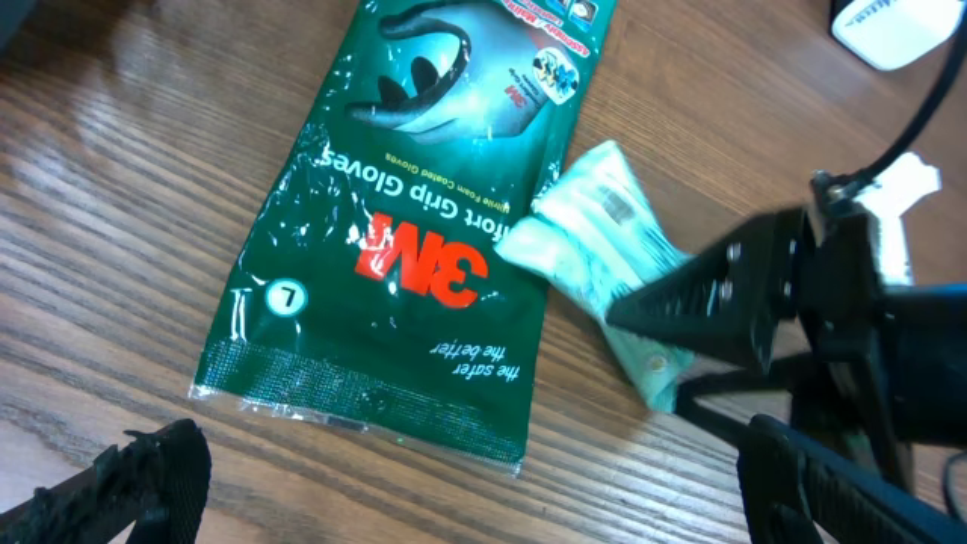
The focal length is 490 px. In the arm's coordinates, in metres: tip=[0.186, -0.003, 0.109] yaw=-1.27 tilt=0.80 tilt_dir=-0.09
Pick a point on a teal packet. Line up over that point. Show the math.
Teal packet: pixel (373, 337)
Going straight down, the gripper lands at: (372, 423)
Offset right in the picture ≈ -0.004 m
Offset up in the picture ≈ 0.036 m
Picture right, in the arm's axes = (cos(yaw), sin(yaw)) = (cos(-1.27), sin(-1.27)) = (0.296, -0.955)
Picture up, in the arm's axes = (-sin(yaw), cos(yaw)) = (0.955, 0.296)
Move = offset right · picture right + offset up · picture up = -0.004 · (0.296, -0.955) + 0.036 · (0.955, 0.296) = (0.033, 0.014) m
New position = tip + move = (0.186, -0.003) + (0.033, 0.014) = (0.219, 0.011) m
Length of the move = √(0.033² + 0.014²) = 0.036 m
Lined up to begin with (within 0.02 m)? 0.036 ≥ 0.02, so no
